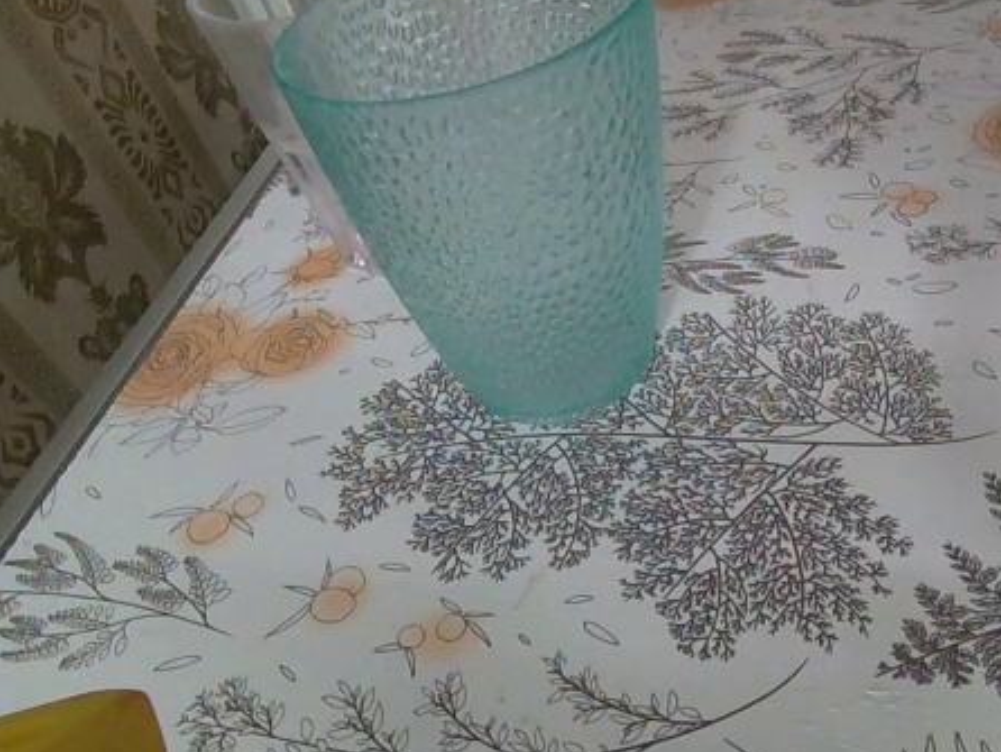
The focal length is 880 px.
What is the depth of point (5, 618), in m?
0.216
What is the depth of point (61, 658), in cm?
20.5
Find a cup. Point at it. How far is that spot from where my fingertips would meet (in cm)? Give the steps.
Where the fingertips would meet: pixel (596, 727), depth ≈ 9.4 cm
Cup: pixel (485, 162), depth ≈ 15.7 cm
Forward = object depth − fingertip depth = 15.7 − 9.4 = 6.3 cm
Right of the fingertips ≈ -1.9 cm
Down from the fingertips ≈ -7.8 cm
Total distance = √(forward² + right² + down²) = √(6.3² + (-1.9)² + (-7.8)²) = 10.2 cm
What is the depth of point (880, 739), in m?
0.158
